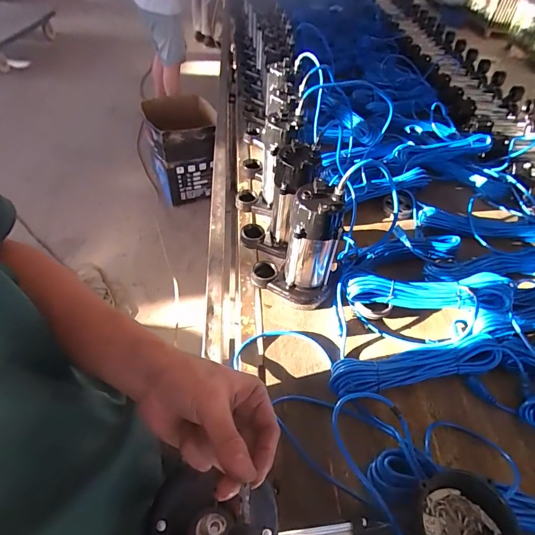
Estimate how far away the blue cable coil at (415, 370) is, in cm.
67.5
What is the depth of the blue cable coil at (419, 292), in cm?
76.2
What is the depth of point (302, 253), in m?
0.652
